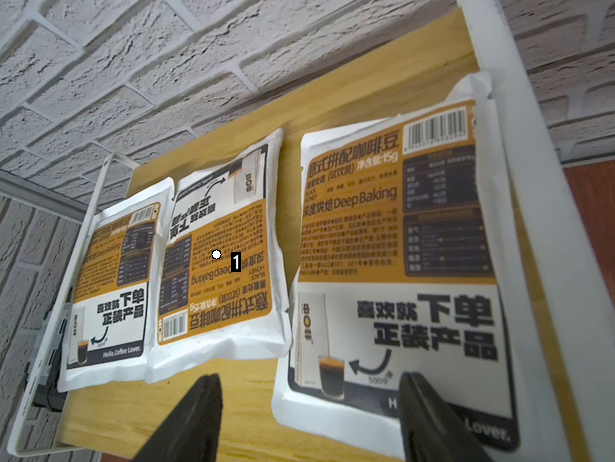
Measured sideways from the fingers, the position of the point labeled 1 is 5 cm left.
